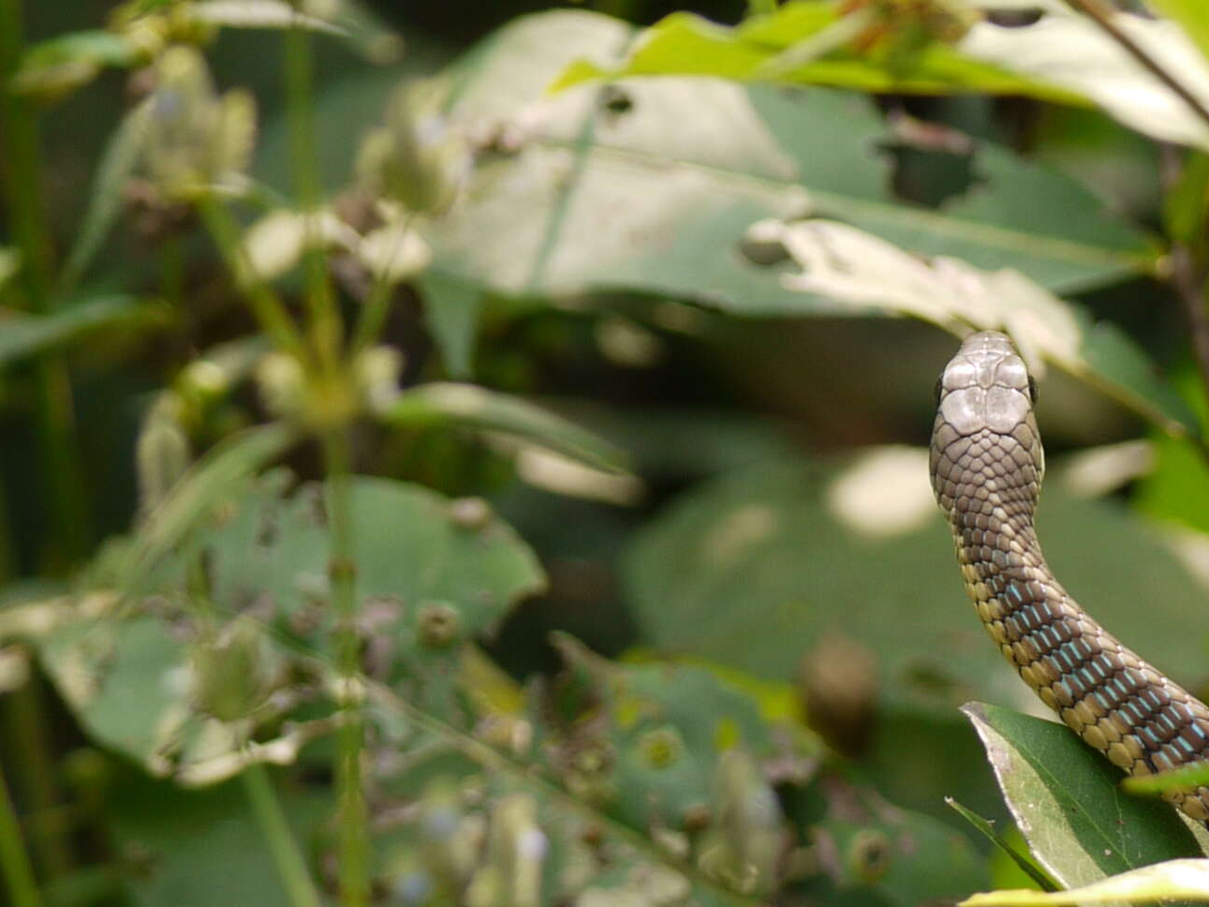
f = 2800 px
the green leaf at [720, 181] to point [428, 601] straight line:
0.11 m.
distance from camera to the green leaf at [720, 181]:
0.59 m.
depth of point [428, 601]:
0.56 m.
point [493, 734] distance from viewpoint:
0.55 m.
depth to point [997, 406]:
0.51 m.
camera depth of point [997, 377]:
0.52 m.
